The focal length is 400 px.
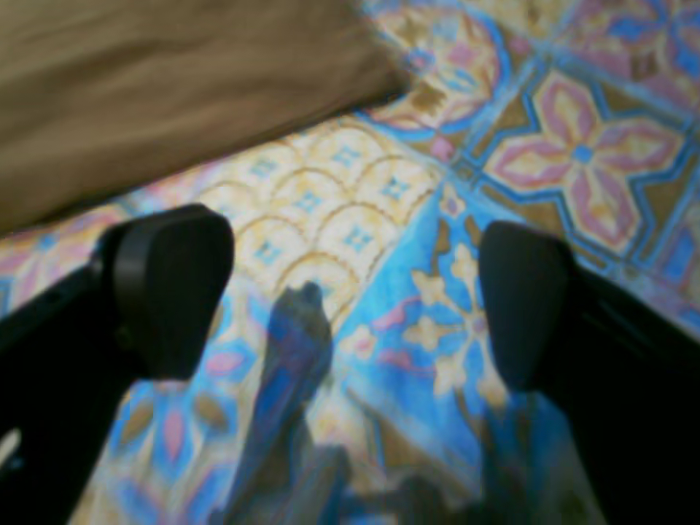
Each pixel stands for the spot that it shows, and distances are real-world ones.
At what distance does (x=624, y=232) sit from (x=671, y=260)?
20 mm

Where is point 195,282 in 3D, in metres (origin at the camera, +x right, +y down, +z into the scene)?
(-0.033, 0.004, 0.085)

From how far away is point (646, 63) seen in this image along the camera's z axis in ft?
0.617

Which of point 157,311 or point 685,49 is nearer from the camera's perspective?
point 157,311

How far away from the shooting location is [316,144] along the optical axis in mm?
183

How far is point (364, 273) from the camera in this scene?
0.165 meters

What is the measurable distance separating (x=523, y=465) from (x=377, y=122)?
5.94 inches

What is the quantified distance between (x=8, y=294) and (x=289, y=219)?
129 mm

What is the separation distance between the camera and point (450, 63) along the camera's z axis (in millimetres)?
193

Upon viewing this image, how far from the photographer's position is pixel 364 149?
181mm

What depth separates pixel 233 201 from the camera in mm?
178

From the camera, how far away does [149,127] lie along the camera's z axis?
189 millimetres

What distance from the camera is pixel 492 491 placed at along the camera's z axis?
0.140 meters

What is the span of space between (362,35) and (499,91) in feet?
0.237

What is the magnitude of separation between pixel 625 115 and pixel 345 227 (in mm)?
134

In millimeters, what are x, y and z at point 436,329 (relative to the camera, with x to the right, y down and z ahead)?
(33, 26, 157)

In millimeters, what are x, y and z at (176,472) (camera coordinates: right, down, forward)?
(-65, 79, 147)

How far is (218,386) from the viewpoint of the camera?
15.5 centimetres

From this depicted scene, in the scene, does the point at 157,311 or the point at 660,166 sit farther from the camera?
the point at 660,166

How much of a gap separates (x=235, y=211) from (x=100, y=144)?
76 mm
